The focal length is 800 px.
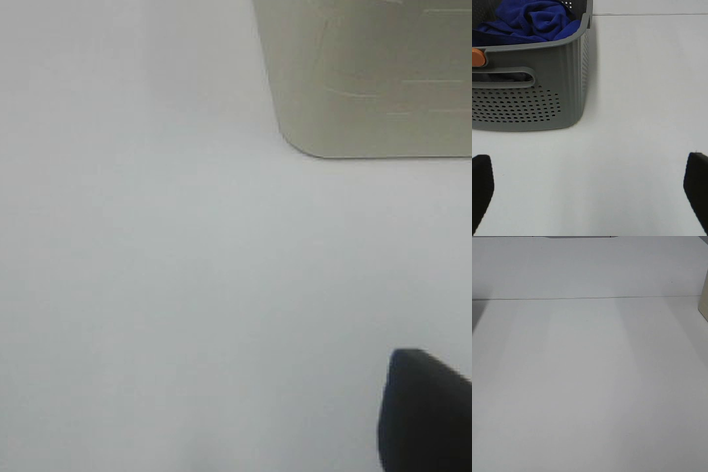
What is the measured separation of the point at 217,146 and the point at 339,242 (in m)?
0.08

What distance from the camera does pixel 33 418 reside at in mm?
334

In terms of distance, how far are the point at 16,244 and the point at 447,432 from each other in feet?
0.99

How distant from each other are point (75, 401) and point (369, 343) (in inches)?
5.33

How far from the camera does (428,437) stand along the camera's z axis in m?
0.11

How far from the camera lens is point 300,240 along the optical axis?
397 mm

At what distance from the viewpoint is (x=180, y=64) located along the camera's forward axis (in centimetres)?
44.8

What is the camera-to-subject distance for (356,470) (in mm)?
340

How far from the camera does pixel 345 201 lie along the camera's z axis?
1.355 ft

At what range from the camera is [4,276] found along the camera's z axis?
14.37 inches

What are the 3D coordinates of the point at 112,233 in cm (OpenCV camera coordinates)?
(-6.0, -0.1, 38.4)

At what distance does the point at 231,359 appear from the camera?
0.36 m

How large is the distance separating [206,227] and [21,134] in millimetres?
108

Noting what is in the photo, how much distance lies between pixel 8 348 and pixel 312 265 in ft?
0.48

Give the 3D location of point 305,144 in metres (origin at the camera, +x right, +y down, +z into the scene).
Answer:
(0.036, -0.048, 0.419)

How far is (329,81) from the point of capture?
37.3 cm

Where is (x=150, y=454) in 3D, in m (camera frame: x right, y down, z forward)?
(-0.036, 0.091, 0.333)

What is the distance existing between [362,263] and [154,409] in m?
0.12
